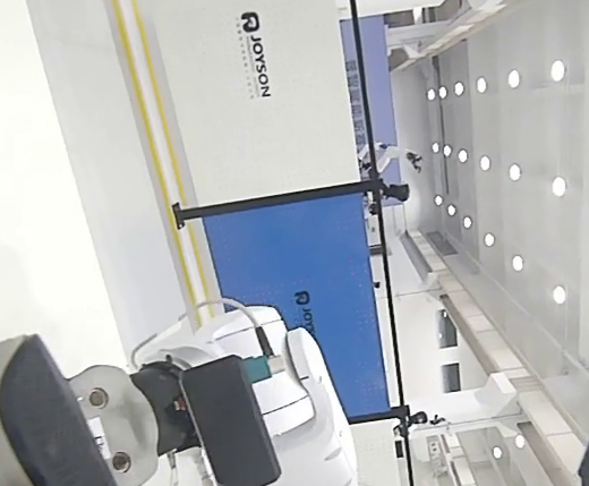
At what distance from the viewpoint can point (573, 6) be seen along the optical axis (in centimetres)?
643.4

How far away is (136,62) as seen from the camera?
119.95 inches

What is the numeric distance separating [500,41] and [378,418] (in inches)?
253.91

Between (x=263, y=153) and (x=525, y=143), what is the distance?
227.86 inches

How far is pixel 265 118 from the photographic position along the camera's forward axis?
117.13 inches

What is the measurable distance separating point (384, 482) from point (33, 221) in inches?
143.58

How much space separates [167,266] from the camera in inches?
119.47

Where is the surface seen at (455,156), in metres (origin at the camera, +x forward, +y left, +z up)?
(8.431, -2.458, 1.308)

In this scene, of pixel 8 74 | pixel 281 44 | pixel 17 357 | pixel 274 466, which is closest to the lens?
pixel 17 357

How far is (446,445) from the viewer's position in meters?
6.40

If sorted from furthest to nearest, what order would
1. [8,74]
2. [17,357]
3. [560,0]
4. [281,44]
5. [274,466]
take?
[560,0] → [281,44] → [8,74] → [274,466] → [17,357]

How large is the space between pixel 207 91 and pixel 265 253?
34.56 inches

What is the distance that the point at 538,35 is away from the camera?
7102mm

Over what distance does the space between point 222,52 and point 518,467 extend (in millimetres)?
6205

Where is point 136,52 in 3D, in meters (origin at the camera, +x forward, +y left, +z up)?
(3.058, 0.792, 0.946)

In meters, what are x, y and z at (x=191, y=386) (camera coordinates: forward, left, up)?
(0.250, 0.048, -0.066)

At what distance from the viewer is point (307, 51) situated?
2.88 meters

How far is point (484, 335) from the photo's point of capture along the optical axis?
7.20 metres

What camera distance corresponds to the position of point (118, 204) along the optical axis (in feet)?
8.45

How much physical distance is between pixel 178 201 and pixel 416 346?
4.38m

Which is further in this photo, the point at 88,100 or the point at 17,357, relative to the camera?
the point at 88,100

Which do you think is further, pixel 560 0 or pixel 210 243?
pixel 560 0

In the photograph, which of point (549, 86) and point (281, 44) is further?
point (549, 86)
